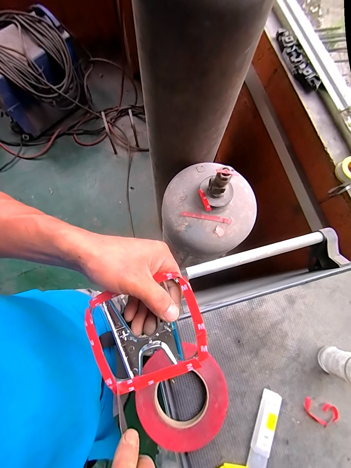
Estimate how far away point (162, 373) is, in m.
0.217
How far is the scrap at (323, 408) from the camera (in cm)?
31.7
